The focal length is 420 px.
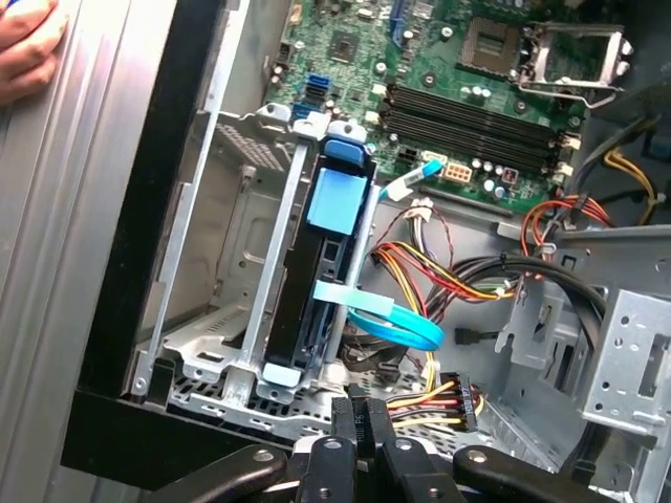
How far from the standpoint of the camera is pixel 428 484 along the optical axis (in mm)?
87

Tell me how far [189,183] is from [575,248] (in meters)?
0.261

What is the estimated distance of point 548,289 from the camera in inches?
11.33

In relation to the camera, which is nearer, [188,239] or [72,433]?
[72,433]

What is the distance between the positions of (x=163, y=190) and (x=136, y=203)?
1.3 centimetres

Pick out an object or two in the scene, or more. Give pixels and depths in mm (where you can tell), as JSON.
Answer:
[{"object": "disk", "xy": [316, 275], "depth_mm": 195}, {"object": "light blue flat cable", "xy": [393, 320]}]

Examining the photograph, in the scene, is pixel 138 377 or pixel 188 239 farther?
pixel 188 239

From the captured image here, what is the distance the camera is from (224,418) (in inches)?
7.15

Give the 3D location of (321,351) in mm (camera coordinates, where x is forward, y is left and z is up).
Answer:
(201, 7, -46)

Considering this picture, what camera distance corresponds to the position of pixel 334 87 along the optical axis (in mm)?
328

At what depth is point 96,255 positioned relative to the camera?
358mm

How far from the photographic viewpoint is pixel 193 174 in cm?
18.1

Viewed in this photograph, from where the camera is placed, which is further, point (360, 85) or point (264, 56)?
point (360, 85)

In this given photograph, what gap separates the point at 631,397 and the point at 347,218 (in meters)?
0.152

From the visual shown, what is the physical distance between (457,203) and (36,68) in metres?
0.363

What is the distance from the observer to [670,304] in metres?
0.184

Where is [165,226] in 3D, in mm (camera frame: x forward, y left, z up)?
(176, 73, 13)

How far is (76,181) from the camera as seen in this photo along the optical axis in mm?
356
